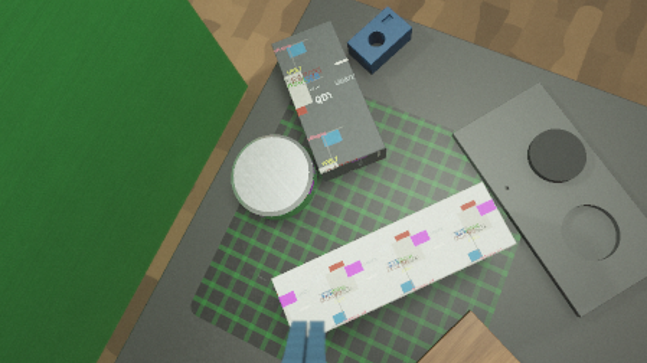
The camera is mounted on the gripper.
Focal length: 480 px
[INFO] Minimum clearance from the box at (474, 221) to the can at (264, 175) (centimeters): 5.9
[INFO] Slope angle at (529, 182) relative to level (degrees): 1
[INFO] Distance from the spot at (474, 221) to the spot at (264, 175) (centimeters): 20.9
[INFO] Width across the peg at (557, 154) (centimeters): 5.3
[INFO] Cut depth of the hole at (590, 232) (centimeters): 0.9
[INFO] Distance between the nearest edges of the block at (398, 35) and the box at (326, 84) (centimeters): 0.8
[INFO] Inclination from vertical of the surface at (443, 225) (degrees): 90
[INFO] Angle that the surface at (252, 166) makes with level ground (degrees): 0
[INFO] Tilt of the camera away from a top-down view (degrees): 14
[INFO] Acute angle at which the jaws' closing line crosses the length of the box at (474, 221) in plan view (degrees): 24
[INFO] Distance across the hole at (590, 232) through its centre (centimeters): 5.3
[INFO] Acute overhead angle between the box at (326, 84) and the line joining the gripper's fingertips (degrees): 69
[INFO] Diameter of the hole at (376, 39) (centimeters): 1.9
